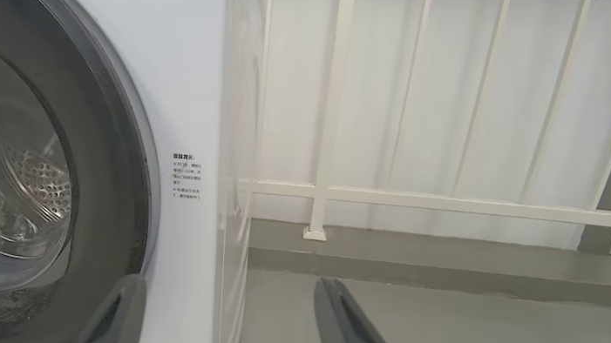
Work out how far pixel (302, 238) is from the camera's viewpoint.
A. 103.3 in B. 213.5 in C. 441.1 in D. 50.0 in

D. 50.0 in

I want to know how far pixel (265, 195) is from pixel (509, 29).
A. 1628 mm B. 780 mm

B. 780 mm

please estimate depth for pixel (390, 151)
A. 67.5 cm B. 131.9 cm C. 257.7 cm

B. 131.9 cm

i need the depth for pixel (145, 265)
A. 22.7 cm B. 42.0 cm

B. 42.0 cm

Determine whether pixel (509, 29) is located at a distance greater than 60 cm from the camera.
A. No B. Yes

B. Yes

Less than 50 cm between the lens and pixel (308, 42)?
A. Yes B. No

B. No

